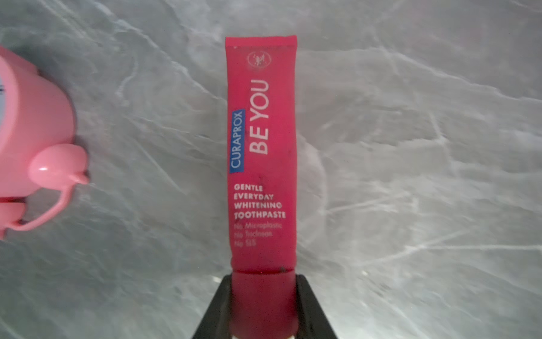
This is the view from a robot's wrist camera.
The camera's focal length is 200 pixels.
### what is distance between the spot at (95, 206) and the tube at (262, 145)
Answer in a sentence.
From the spot at (95, 206) to the tube at (262, 145) it is 0.162m.

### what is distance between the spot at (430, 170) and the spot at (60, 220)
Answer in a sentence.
From the spot at (430, 170) to the spot at (60, 220) it is 0.296m.

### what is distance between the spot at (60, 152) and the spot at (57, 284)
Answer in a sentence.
From the spot at (60, 152) to the spot at (57, 284) it is 0.096m.

